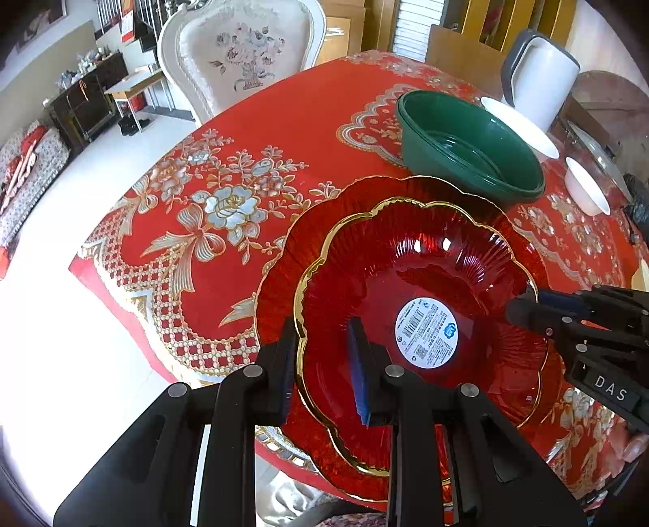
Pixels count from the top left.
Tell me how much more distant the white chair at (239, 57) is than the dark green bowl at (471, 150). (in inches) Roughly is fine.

About 9 inches

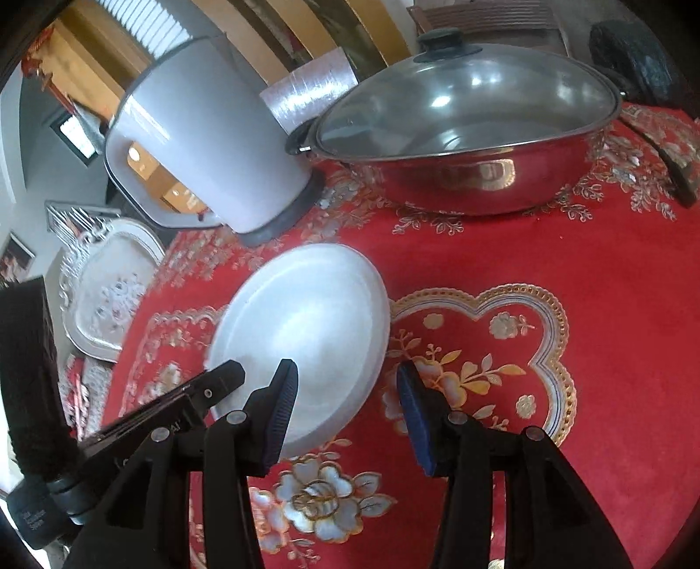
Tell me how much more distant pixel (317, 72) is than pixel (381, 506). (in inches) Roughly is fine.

About 17 inches

